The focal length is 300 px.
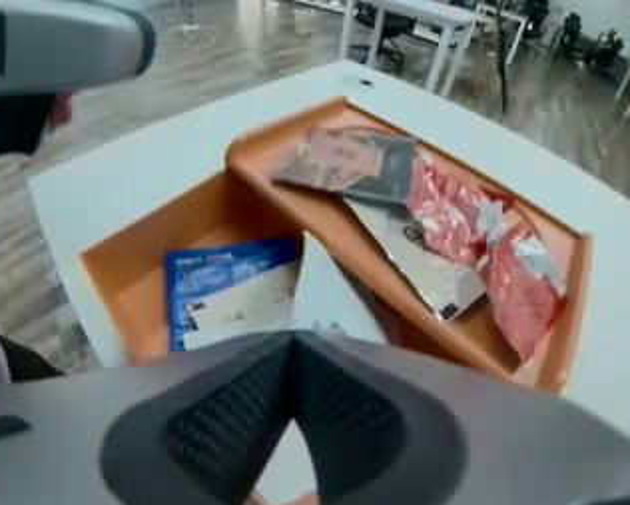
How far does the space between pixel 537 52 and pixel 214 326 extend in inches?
252.86

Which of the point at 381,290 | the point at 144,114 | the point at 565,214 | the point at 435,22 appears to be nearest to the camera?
the point at 381,290

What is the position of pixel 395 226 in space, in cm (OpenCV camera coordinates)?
(4.5, -1.3, 16.5)

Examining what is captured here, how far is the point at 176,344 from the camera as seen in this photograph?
177 mm

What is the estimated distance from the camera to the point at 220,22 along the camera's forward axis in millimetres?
2962

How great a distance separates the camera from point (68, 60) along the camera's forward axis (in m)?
0.06

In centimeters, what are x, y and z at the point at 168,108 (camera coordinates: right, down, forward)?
(-98.0, -91.9, 170.2)

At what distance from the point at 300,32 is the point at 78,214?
3.70 meters

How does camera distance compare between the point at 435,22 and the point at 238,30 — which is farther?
the point at 238,30

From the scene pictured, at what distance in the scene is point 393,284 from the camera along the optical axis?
0.15m

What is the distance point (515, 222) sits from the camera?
7.44 inches

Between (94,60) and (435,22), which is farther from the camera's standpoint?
(435,22)

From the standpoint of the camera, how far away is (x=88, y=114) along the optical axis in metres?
1.57

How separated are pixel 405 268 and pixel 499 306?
50 mm

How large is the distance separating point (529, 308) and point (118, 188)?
337 mm

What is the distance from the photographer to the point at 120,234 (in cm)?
16.6

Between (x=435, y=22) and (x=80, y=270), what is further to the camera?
(x=435, y=22)

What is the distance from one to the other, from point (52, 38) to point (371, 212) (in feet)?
0.53

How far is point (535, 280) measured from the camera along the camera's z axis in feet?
0.49

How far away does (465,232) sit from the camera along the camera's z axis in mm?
163

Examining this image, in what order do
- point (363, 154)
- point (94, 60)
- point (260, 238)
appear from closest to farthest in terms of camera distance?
point (94, 60) → point (363, 154) → point (260, 238)

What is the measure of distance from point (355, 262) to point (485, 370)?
8.3 cm

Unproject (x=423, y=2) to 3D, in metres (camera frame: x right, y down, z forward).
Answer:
(0.785, -1.656, 1.551)
